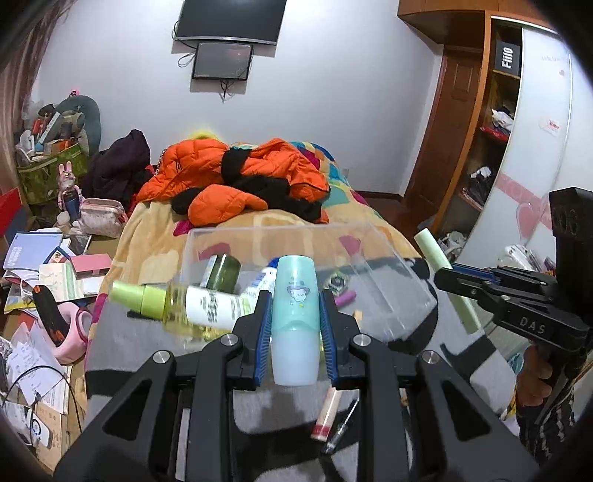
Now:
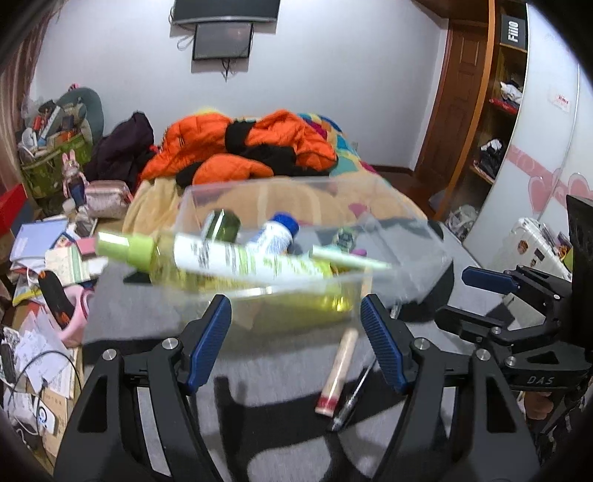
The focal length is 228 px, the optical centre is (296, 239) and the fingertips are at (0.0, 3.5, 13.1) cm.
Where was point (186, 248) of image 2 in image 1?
[196, 302]
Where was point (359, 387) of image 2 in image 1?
[349, 416]
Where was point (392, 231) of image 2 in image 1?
[381, 272]
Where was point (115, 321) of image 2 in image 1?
[120, 353]
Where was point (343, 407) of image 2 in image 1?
[335, 433]
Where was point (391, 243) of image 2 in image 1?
[380, 284]
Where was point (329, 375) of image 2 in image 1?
[322, 407]
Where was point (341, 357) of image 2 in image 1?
[333, 391]
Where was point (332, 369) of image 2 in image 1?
[325, 401]
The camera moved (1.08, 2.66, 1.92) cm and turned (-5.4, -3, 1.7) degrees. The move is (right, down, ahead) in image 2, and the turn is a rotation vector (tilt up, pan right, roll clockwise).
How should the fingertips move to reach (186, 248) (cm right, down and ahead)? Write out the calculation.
In image 1: (196, 302)
Lens distortion: too large to triangulate
Depth ≈ 13.6 cm
Right of the camera ≈ -7.1 cm
Down from the camera ≈ 0.6 cm
Offset = (right, down, depth) - fingertips = (-7.1, 0.6, 13.6) - (0.0, 3.5, 13.1) = (-7.1, -2.9, 0.5) cm
Between the fingers? no
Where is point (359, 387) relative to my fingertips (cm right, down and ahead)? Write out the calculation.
In image 1: (349, 416)
Lens distortion: too large to triangulate
Depth ≈ 15.8 cm
Right of the camera ≈ 5.3 cm
Down from the camera ≈ 12.5 cm
Offset = (right, down, depth) - fingertips = (5.3, 12.5, 15.8) - (0.0, 3.5, 13.1) = (5.3, 9.0, 2.7) cm
Between the fingers? no
